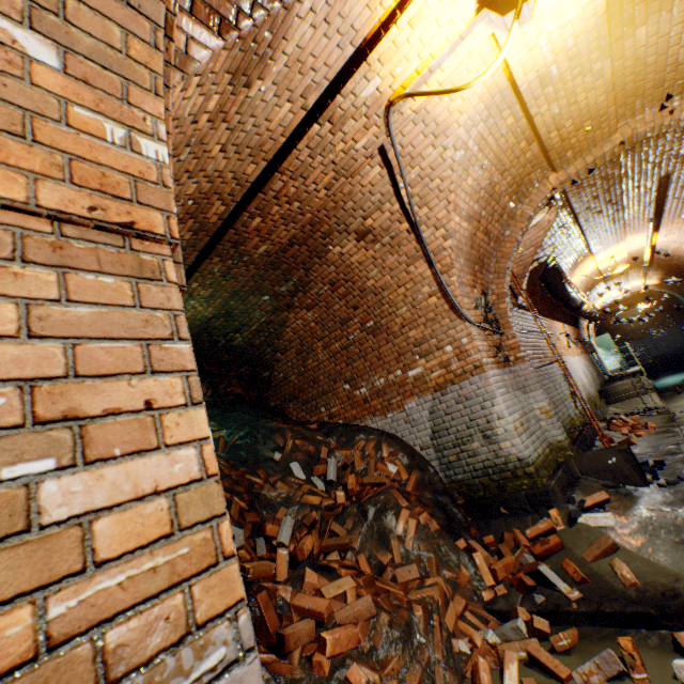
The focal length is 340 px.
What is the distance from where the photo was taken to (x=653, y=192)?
7102 mm

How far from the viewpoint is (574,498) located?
4.13 metres

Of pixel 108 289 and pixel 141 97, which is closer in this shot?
pixel 108 289

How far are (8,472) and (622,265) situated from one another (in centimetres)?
1368

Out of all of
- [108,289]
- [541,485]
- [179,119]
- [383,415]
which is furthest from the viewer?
[383,415]

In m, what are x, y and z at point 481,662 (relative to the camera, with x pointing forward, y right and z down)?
(2.69, 1.10, 2.52)

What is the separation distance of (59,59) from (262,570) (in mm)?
3231

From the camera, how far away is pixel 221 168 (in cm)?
322

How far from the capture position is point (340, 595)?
2.88 m

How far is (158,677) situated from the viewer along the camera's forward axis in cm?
62

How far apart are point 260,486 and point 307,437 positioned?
3.74ft

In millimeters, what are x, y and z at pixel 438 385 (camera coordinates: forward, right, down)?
(5164, 1460, 654)

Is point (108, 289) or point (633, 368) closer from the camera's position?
point (108, 289)

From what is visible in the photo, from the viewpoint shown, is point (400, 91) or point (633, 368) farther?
point (633, 368)

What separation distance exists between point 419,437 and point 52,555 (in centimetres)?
521

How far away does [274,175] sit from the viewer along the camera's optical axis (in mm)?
3561

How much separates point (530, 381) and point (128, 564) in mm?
5986

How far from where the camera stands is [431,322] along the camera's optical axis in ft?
16.9

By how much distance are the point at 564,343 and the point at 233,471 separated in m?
11.0

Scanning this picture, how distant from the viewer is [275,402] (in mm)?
7453

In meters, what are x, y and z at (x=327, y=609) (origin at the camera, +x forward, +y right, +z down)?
(2.66, -0.11, 2.09)

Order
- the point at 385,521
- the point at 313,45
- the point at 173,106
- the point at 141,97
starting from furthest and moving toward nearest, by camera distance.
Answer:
the point at 385,521 > the point at 313,45 > the point at 173,106 > the point at 141,97

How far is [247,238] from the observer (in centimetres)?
433
